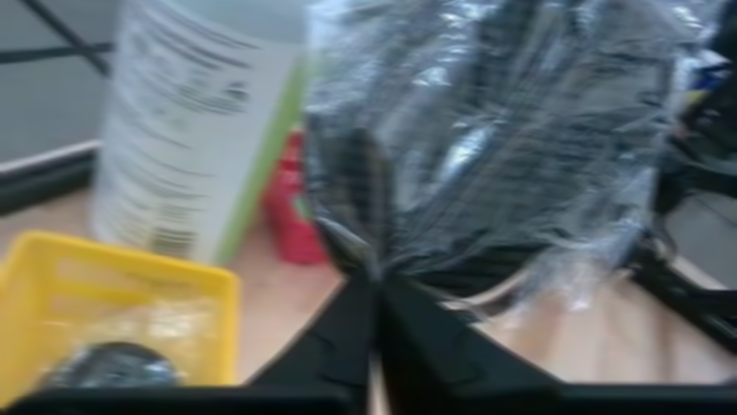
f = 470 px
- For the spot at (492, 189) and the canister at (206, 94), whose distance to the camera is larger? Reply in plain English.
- Given the spot at (492, 189) and the canister at (206, 94), the farther one from the lens is the canister at (206, 94).
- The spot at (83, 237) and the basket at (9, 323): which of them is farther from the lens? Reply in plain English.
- Of the spot at (83, 237) and the basket at (9, 323), the one farther from the camera is the spot at (83, 237).
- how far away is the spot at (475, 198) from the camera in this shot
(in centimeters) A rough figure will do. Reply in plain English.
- Relative to the camera, the spot at (475, 198) sits at a depth of 12 cm.
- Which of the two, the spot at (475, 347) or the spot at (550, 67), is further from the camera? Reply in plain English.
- Of the spot at (475, 347) and the spot at (550, 67), the one farther from the camera is the spot at (550, 67).
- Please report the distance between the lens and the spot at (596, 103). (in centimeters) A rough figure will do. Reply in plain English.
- The distance from the camera to the spot at (596, 103) comes out to 13 cm.
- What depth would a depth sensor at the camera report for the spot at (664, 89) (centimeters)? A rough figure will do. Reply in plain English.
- The distance from the camera to the spot at (664, 89) is 13 cm.
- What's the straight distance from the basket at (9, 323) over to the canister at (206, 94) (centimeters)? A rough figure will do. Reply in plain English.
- The segment joining the basket at (9, 323) and the canister at (206, 94) has a length of 15 cm.
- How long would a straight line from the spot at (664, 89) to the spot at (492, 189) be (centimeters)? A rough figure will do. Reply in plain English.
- The spot at (664, 89) and the spot at (492, 189) are 6 cm apart.
